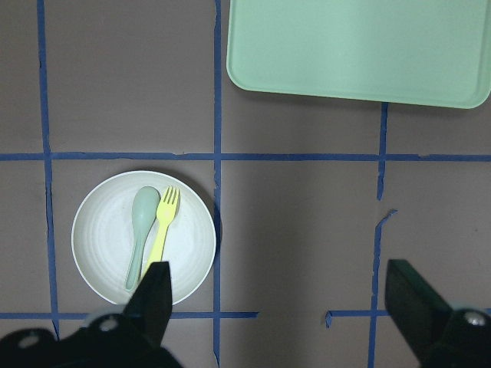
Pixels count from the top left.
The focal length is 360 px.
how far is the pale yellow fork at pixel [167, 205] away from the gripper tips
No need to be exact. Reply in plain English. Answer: The gap is 36 cm.
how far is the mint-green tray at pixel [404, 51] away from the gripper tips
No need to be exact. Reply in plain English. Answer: The gap is 45 cm.
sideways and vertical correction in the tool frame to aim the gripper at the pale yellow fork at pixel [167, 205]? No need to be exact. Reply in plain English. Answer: Move the gripper 13 cm left and 6 cm down.
